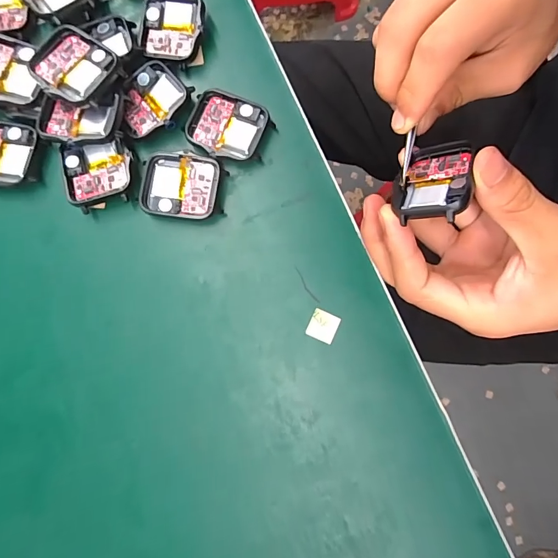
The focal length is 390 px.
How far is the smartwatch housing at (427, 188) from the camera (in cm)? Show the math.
Edge pixels: (453, 142), (452, 223)
True span ≈ 3.9 cm
Span in the image = √((453 - 452)² + (223 - 142)²) = 81 px
Depth = focal length · true span / span in the image = 390 · 3.9 / 81 = 18.8 cm
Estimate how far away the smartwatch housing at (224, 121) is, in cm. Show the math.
Edge pixels: (193, 110), (260, 142)
True span ≈ 4.4 cm
Span in the image = √((260 - 193)² + (142 - 110)²) = 74 px
Depth = focal length · true span / span in the image = 390 · 4.4 / 74 = 23.2 cm
